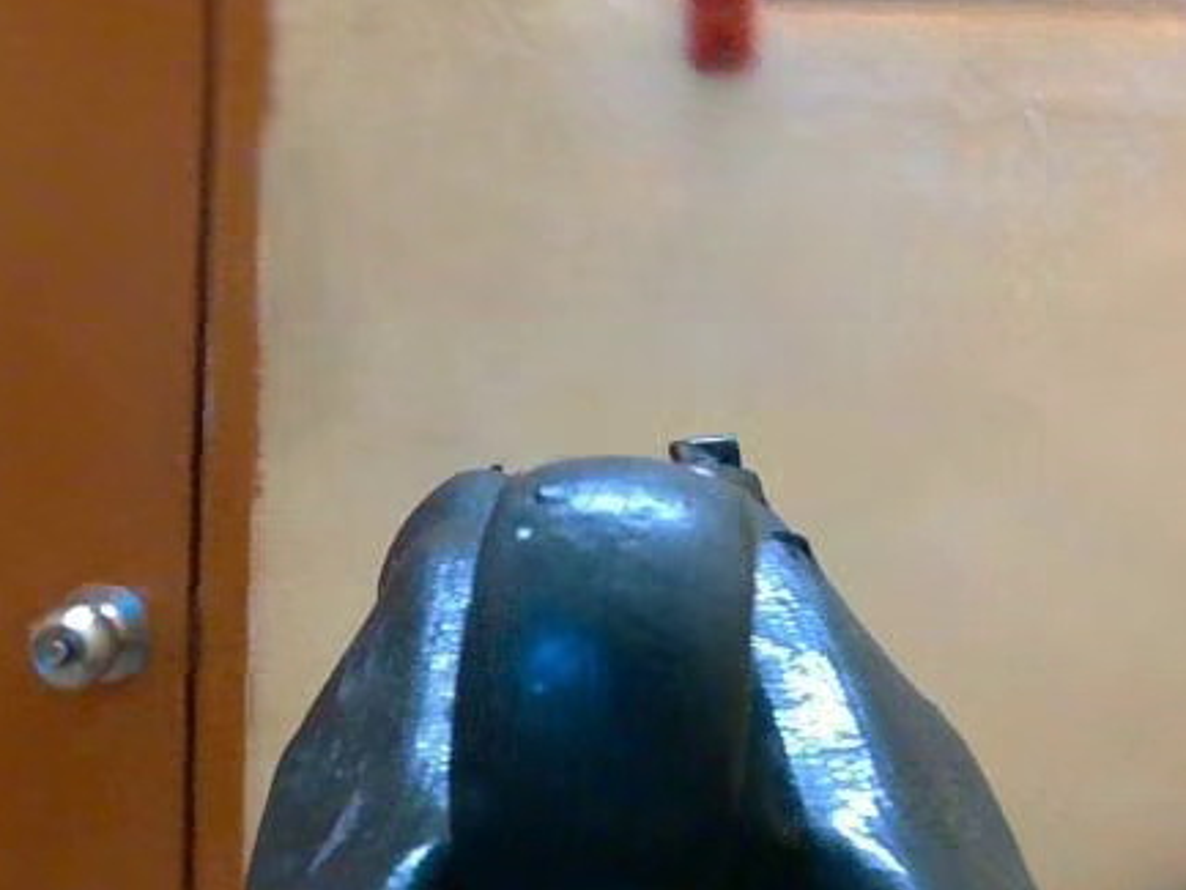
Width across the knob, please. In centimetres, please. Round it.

Approximately 7 cm.

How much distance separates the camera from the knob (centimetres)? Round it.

Approximately 62 cm.

